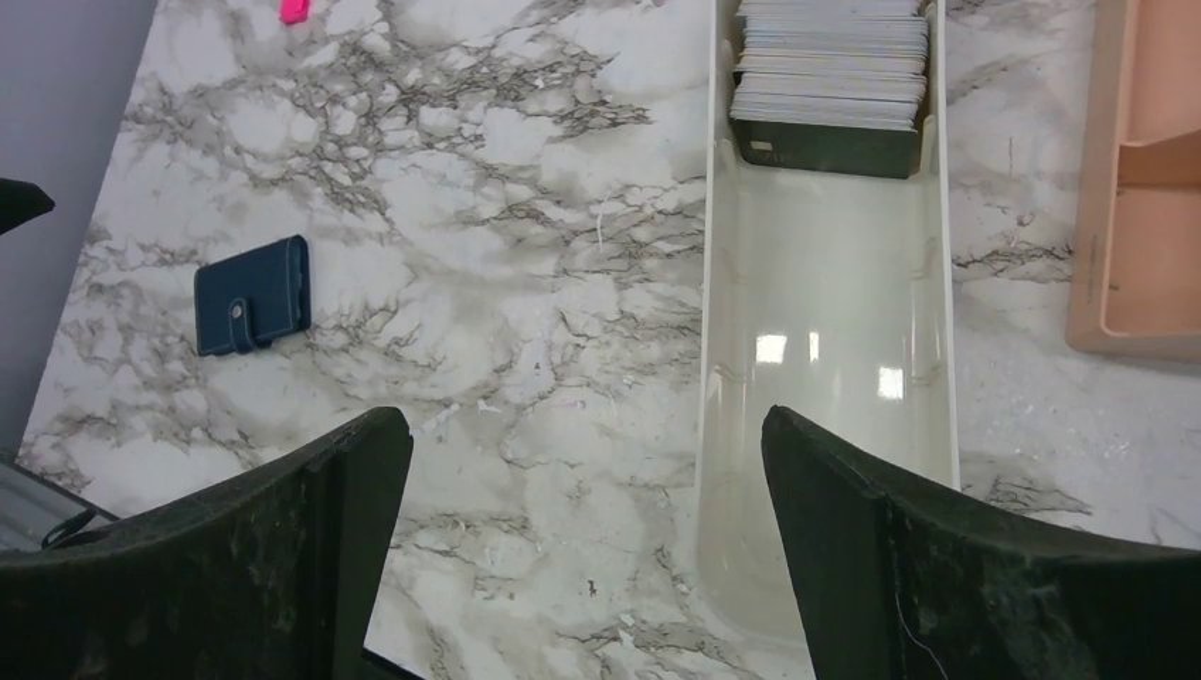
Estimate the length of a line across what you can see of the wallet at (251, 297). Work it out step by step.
True size ~ 7.8 cm
Edges: (249, 251), (255, 348)
Size in pixels = sqrt((255 - 249)**2 + (348 - 251)**2) = 97 px
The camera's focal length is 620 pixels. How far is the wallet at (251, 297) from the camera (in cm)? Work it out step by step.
Distance from the camera = focal length * true size / size in pixels = 620 * 7.8 / 97 = 49.9 cm
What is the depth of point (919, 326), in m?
0.310
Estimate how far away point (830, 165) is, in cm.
32.6
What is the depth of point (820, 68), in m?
0.292
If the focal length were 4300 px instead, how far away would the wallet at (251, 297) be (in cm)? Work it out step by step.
Distance from the camera = focal length * true size / size in pixels = 4300 * 7.8 / 97 = 345.8 cm
